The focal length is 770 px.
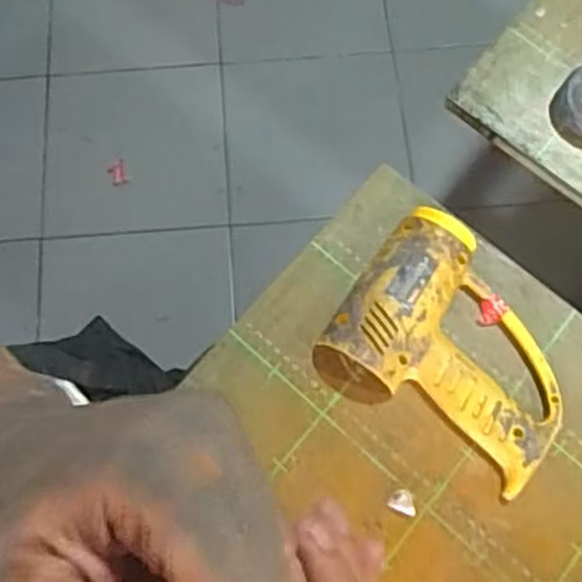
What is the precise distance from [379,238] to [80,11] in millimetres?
1392

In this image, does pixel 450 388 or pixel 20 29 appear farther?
pixel 20 29

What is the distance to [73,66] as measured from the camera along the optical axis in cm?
172.4

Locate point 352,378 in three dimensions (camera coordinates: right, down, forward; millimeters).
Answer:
(49, 67, 629)

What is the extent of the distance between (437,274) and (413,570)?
21.8cm

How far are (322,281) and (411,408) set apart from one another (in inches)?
4.84

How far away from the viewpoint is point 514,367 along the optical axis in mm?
632

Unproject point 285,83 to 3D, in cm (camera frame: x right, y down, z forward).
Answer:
(-1.3, -48.7, 173.9)

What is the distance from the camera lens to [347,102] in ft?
5.622

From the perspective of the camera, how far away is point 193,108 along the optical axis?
170.8cm

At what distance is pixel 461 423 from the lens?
1.992 feet

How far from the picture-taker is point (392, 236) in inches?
25.09

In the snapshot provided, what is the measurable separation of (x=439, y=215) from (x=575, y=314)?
138mm

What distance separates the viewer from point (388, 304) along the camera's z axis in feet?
1.979

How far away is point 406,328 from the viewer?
605 mm

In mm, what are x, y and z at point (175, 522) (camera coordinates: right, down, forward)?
(-26, 50, 179)

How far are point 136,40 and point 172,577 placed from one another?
1.741 m

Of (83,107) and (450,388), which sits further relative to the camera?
(83,107)

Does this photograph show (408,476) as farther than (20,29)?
No

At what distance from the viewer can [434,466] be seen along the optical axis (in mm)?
609

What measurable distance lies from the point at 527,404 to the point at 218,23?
1.410 meters
